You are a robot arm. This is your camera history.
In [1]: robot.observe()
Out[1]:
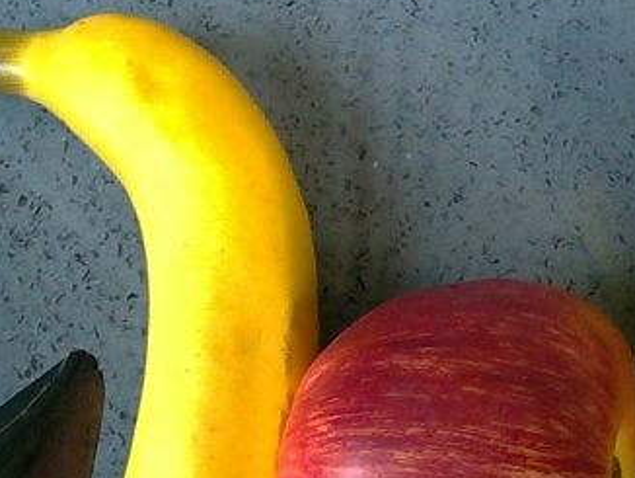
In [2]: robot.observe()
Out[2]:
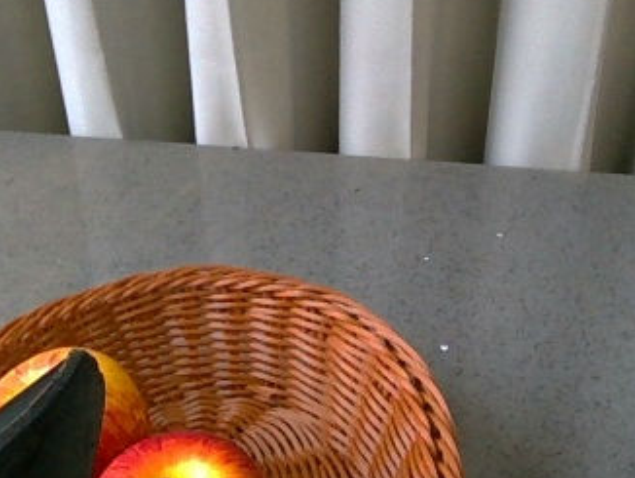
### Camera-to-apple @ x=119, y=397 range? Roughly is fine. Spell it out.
Thirty-three centimetres

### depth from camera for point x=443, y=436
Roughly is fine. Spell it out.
Thirty-one centimetres

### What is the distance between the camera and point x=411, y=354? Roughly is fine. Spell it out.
Thirty-five centimetres

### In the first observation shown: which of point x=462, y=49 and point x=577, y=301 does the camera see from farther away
Point x=462, y=49

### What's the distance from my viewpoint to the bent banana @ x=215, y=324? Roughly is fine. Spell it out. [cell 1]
Sixteen centimetres

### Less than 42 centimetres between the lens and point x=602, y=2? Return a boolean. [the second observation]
False

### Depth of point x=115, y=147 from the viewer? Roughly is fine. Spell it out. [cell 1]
Eighteen centimetres

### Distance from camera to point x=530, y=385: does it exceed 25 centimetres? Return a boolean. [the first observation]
False

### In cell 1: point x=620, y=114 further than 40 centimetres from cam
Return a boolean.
False

